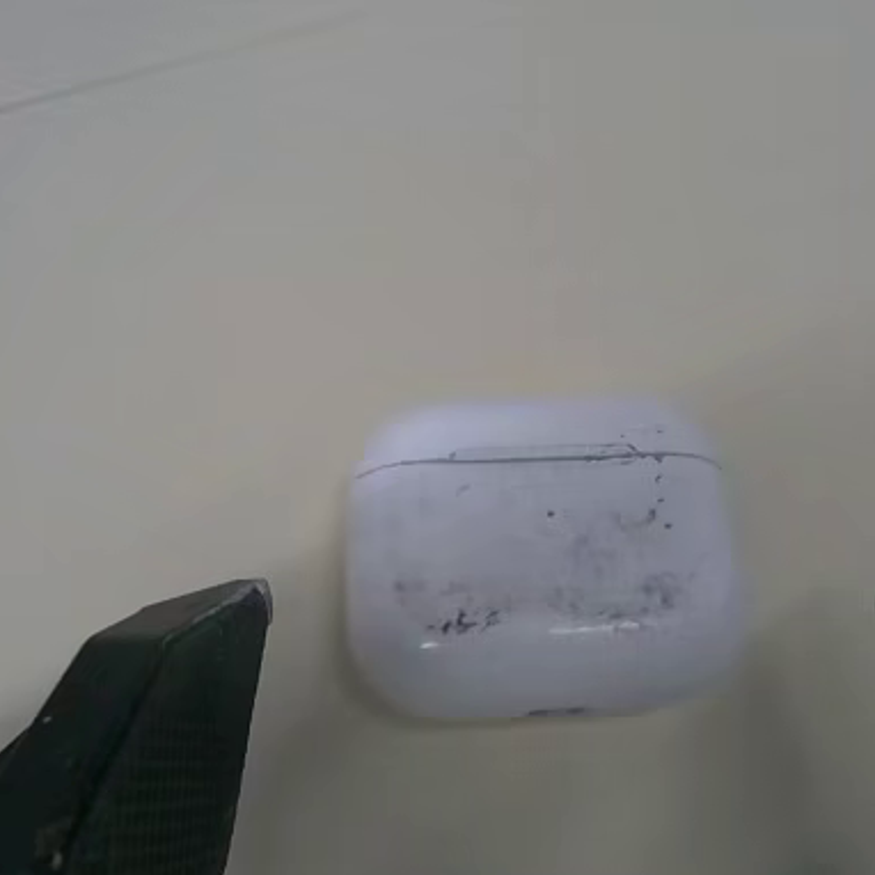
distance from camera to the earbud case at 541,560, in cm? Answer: 10.4
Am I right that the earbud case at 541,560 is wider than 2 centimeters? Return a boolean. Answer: true
